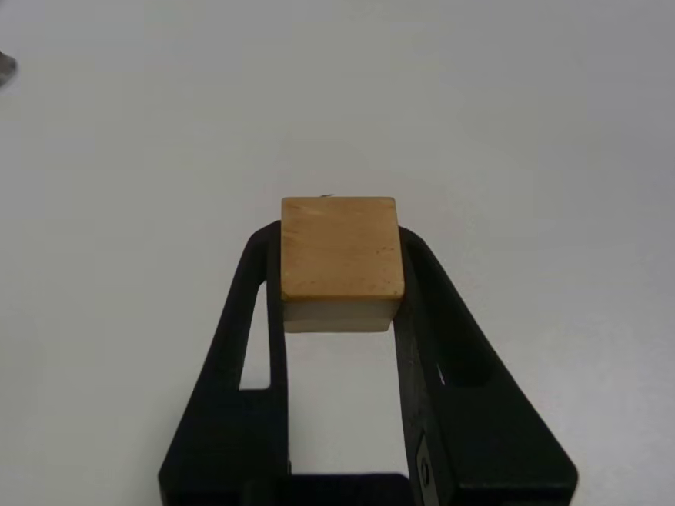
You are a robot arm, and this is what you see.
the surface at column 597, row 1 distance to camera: 34.0 centimeters
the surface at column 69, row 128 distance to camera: 27.2 centimeters
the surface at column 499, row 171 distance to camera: 26.8 centimeters
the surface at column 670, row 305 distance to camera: 23.6 centimeters
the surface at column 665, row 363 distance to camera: 22.3 centimeters
